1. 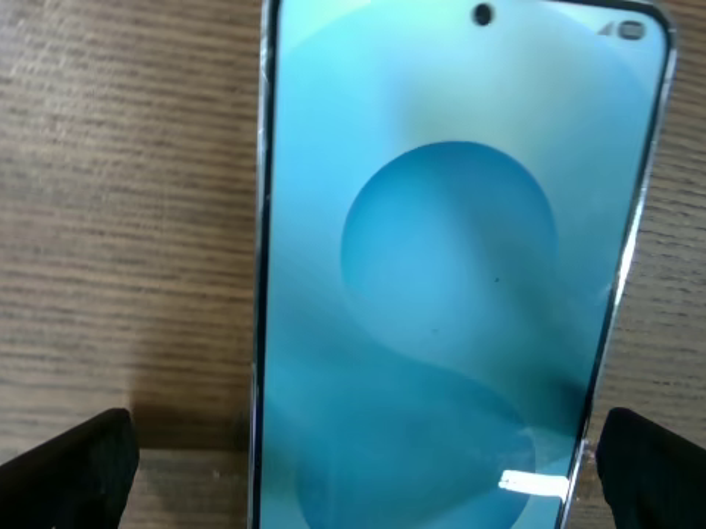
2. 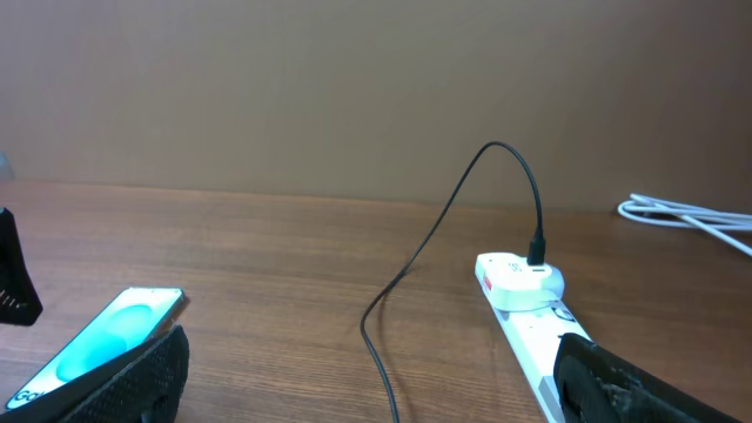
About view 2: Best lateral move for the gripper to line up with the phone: left.
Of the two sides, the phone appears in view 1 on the right.
